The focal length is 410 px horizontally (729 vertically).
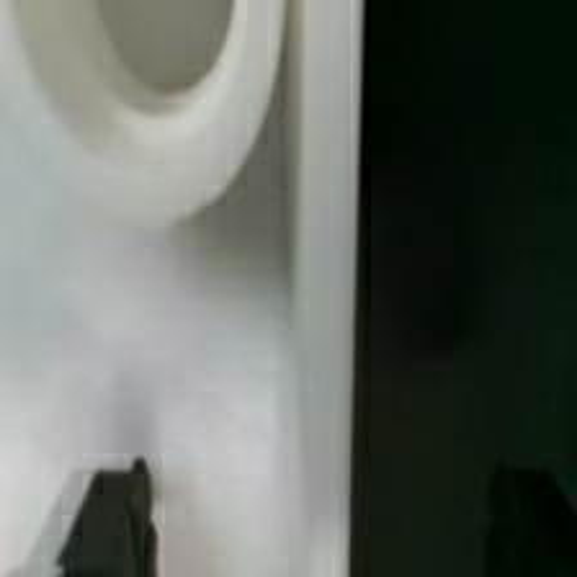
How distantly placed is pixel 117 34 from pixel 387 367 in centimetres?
6.9

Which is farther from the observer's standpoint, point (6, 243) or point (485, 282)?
point (485, 282)

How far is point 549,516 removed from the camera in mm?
71

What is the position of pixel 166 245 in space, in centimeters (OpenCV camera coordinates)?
(-2.5, -0.4, 8.0)

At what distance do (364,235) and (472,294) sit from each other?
0.029 meters

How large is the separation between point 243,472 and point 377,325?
0.120ft

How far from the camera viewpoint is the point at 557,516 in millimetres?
71

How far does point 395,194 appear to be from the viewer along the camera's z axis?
0.286 ft

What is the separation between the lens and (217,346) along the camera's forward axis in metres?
0.086

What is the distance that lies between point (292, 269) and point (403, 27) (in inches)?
1.36

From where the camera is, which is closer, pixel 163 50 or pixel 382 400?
pixel 163 50

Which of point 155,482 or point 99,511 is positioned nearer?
point 99,511

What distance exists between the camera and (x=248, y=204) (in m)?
0.080

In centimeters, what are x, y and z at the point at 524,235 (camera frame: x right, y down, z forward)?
(5.4, -0.6, 9.5)

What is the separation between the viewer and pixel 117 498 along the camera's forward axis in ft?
0.236

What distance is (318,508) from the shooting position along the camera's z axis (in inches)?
2.49

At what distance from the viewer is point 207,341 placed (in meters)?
0.086

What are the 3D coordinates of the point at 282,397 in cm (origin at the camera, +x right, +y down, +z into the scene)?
(-0.2, 1.5, 9.2)

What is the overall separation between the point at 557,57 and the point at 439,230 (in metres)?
0.031

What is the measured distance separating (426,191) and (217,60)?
4.7 centimetres

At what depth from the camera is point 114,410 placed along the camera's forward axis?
8.6 cm
